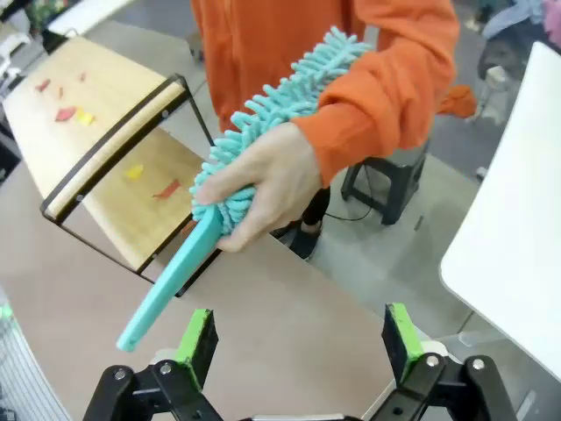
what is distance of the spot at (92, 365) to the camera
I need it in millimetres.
528 mm
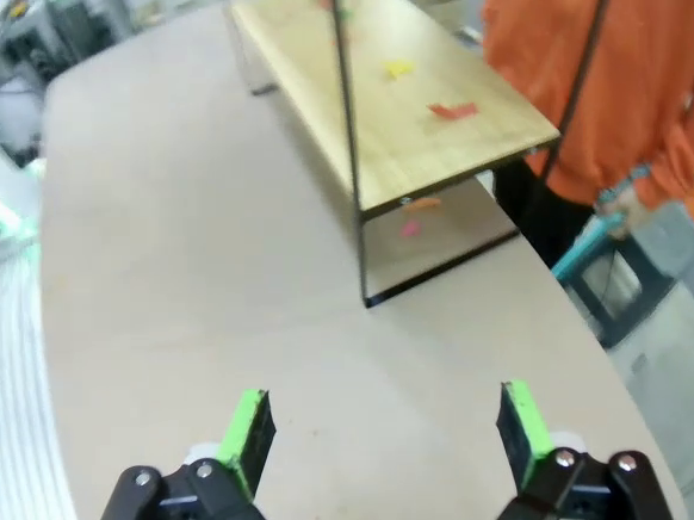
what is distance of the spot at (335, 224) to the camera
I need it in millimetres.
504 mm
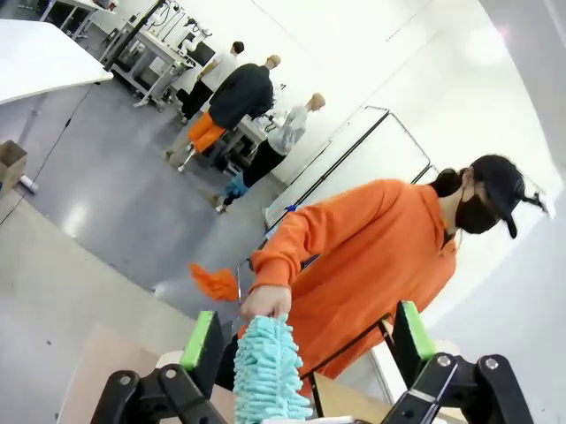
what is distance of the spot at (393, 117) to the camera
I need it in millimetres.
3495 mm
